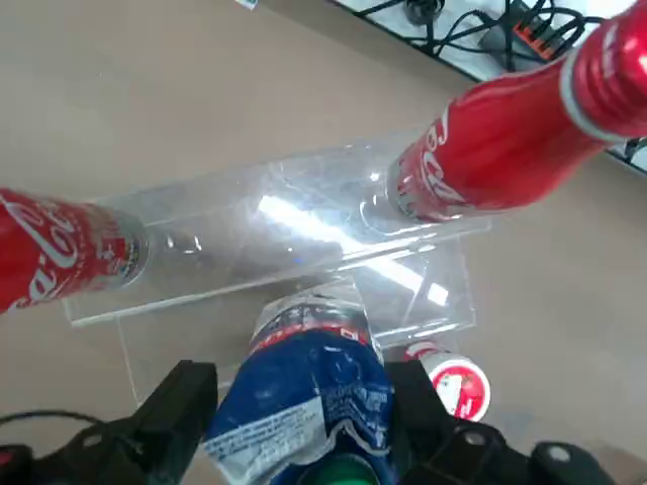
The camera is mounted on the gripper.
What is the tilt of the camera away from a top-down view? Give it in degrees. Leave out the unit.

3

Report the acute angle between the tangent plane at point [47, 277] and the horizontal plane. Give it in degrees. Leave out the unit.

87

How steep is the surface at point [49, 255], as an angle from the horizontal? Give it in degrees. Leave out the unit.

88

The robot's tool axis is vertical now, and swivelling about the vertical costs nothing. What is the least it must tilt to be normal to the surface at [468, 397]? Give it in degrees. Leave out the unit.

1

